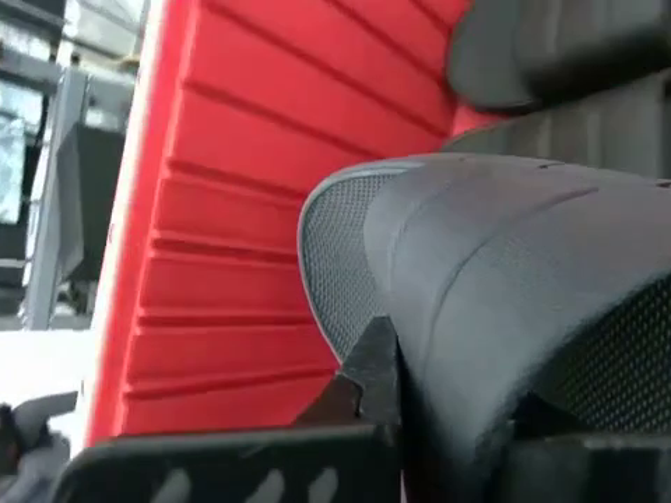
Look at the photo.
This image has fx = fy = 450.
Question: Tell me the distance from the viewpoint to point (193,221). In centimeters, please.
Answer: about 19.5cm

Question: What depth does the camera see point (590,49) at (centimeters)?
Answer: about 20.8cm

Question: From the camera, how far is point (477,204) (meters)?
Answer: about 0.095m

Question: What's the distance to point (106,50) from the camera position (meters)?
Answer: about 2.500m

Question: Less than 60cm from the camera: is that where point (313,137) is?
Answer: yes

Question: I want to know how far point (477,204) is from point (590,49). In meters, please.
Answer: about 0.170m

